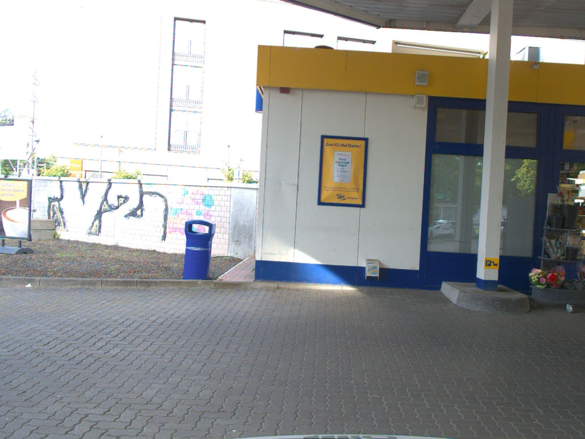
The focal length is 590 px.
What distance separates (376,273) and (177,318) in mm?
3285

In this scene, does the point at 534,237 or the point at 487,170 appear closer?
the point at 487,170

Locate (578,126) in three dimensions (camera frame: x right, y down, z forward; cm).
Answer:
(529, -165, 1071)

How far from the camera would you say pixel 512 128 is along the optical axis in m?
9.20

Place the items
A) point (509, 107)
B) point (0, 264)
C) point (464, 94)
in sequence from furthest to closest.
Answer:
point (0, 264), point (464, 94), point (509, 107)

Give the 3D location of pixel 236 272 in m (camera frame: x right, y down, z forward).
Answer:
(-0.99, 0.89, 10.40)

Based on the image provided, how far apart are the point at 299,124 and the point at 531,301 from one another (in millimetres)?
4268

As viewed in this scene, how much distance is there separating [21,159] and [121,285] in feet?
35.0

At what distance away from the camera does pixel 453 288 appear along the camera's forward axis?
28.4ft

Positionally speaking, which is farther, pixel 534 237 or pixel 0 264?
pixel 0 264

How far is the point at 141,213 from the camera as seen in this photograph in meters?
16.3

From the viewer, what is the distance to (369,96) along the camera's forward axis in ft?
30.1

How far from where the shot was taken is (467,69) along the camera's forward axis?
29.6ft

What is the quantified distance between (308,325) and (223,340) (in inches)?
43.5

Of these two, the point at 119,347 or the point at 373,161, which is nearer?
the point at 119,347

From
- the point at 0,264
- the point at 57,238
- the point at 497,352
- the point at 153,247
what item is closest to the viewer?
the point at 497,352

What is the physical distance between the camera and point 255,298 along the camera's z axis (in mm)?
8432

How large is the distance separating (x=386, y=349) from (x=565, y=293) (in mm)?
3386

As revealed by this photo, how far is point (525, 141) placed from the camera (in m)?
9.19

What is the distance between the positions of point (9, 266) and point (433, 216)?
7437mm

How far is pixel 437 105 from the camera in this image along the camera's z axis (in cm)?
915

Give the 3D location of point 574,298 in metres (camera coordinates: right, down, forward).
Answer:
(3.86, 1.03, 7.94)

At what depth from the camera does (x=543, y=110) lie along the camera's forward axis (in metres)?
9.09
